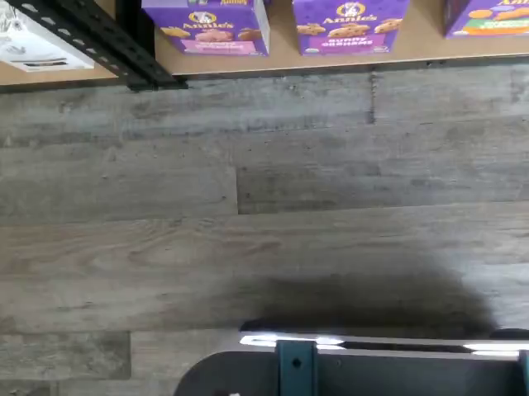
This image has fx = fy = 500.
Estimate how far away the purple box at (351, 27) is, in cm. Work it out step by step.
Physical size ≈ 13.8 cm
Opposite edges: (297, 27), (399, 27)
Size in pixels = 399 − 297 = 102 px
Depth = focal length × physical size / size in pixels = 500 × 13.8 / 102 = 67.6 cm
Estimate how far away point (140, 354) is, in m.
0.875
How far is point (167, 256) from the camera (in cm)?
87.6
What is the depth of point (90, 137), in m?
0.901
